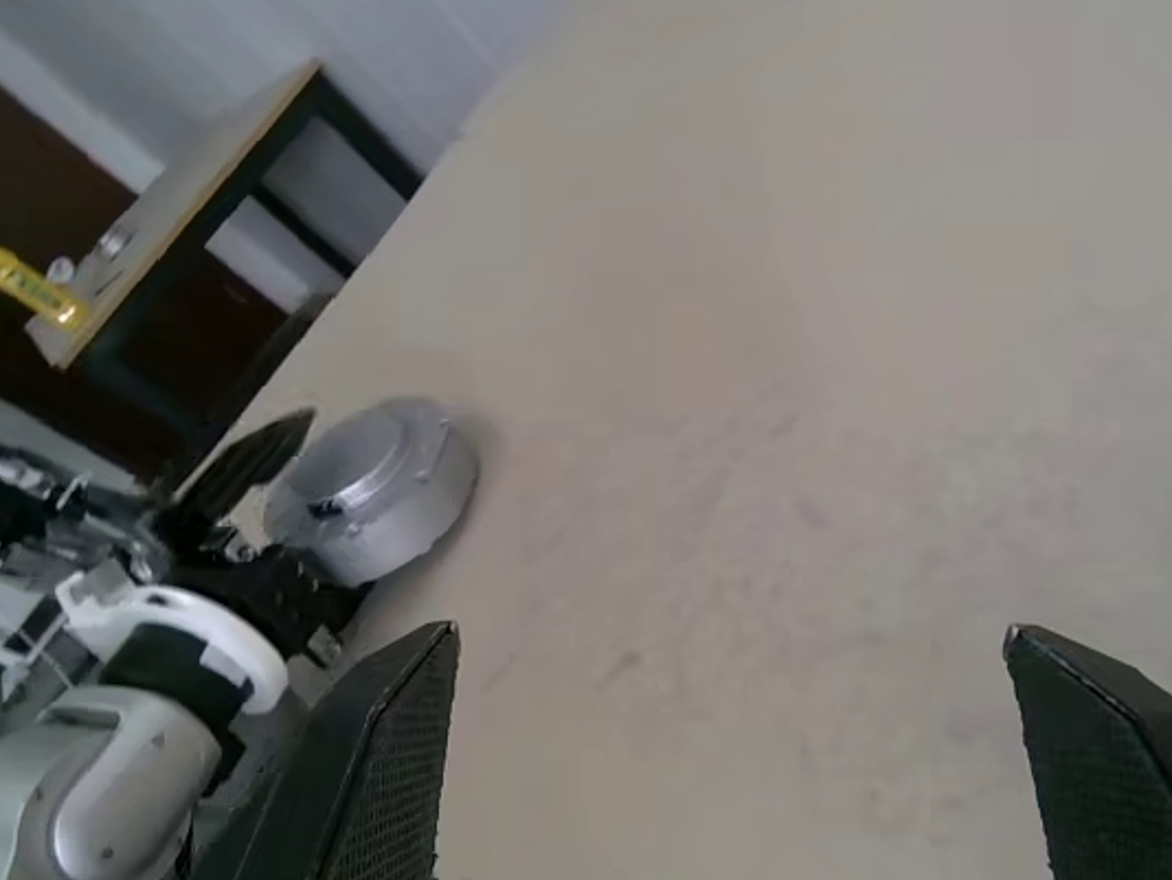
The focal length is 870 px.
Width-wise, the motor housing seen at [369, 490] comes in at 8 cm.
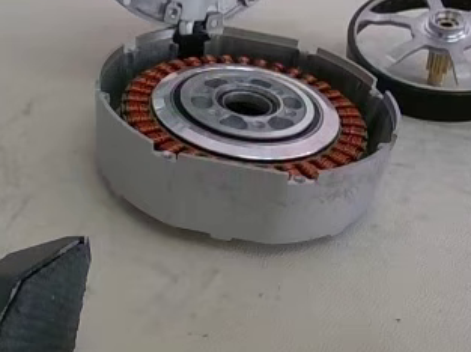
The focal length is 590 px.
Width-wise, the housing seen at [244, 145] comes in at 9 cm.
